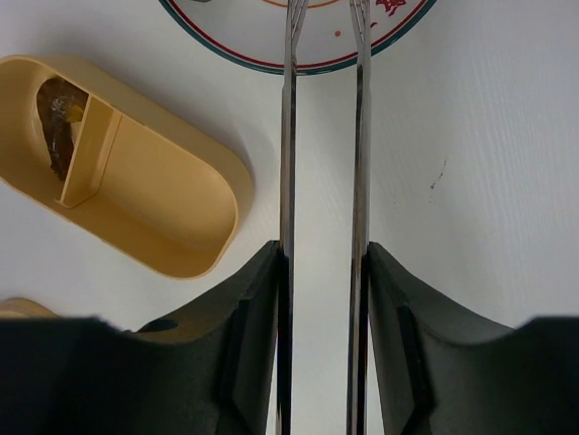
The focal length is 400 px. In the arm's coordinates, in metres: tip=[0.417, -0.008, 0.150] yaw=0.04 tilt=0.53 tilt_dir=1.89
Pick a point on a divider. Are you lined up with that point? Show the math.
Divider: at (99, 123)
Where the gripper would land: (357, 154)
Gap right in the image ≈ -0.182 m
Gap up in the image ≈ 0.023 m
Image right, in the arm's axes = (cos(yaw), sin(yaw)) = (cos(0.04), sin(0.04)) = (0.999, 0.040)
Image up, in the arm's axes = (-sin(yaw), cos(yaw)) = (-0.040, 0.999)
Move = gap right * image right + gap up * image up = -0.182 * (0.999, 0.040) + 0.023 * (-0.040, 0.999) = (-0.183, 0.016) m
Goal = tip + move = (0.417, -0.008) + (-0.183, 0.016) = (0.234, 0.008) m
Length of the move = sqrt((-0.183)^2 + 0.016^2) = 0.184 m
Lined up (within 0.02 m)? 0.184 >= 0.02, so no
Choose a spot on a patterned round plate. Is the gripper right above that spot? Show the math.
Patterned round plate: at (240, 24)
Where the gripper would land: (357, 154)
Gap right in the image ≈ -0.073 m
Gap up in the image ≈ 0.085 m
Image right, in the arm's axes = (cos(yaw), sin(yaw)) = (cos(0.04), sin(0.04)) = (0.999, 0.040)
Image up, in the arm's axes = (-sin(yaw), cos(yaw)) = (-0.040, 0.999)
Move = gap right * image right + gap up * image up = -0.073 * (0.999, 0.040) + 0.085 * (-0.040, 0.999) = (-0.076, 0.082) m
Goal = tip + move = (0.417, -0.008) + (-0.076, 0.082) = (0.341, 0.074) m
Length of the move = sqrt((-0.076)^2 + 0.082^2) = 0.112 m
Lined up (within 0.02 m)? 0.112 >= 0.02, so no
